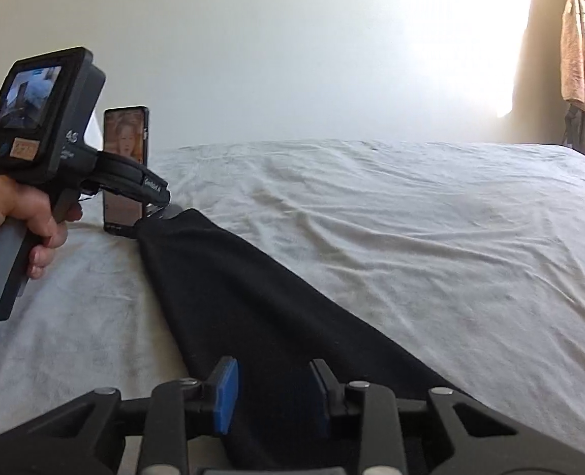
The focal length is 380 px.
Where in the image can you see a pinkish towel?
(578, 53)

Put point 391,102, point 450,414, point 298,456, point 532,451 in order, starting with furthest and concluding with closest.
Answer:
1. point 391,102
2. point 298,456
3. point 450,414
4. point 532,451

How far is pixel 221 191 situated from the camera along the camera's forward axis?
564 millimetres

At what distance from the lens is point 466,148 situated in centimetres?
97.8

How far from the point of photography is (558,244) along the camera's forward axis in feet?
1.288

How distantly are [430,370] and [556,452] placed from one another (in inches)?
6.49

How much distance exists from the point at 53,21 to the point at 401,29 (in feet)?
4.741

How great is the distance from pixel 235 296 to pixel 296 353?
77 millimetres

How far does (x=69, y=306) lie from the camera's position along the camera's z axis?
0.264m

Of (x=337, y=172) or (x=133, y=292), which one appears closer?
(x=133, y=292)

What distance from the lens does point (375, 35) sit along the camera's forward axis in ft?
4.772

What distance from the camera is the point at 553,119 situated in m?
1.890

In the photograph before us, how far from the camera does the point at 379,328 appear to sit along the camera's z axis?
0.836 ft

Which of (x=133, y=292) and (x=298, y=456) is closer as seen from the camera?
(x=298, y=456)

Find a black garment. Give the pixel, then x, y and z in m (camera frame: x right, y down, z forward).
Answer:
[268,313], at (-0.017, 0.053, 0.261)

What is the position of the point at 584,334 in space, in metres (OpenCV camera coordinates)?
(0.241, 0.071, 0.234)

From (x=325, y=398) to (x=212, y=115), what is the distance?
4.748 feet

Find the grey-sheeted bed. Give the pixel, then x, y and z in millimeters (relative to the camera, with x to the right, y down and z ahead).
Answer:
[445,242], at (168, 2, 392)

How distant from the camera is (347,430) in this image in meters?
0.087

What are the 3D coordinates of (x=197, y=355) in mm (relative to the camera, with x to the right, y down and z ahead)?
(-56, 70, 214)
